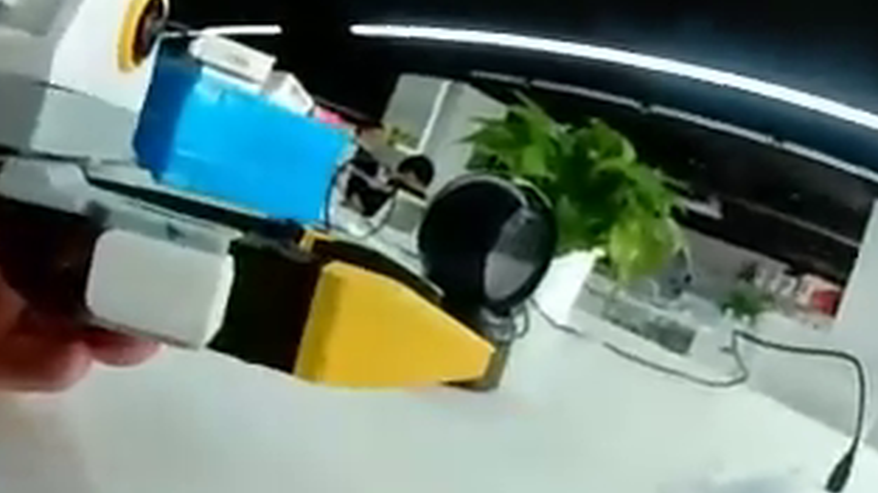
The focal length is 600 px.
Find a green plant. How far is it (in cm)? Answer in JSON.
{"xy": [612, 203], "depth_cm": 82.4}
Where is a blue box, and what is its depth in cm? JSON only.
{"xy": [214, 138], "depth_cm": 52.7}
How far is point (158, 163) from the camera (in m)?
0.500
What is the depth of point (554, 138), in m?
0.821
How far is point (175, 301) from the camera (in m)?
0.118
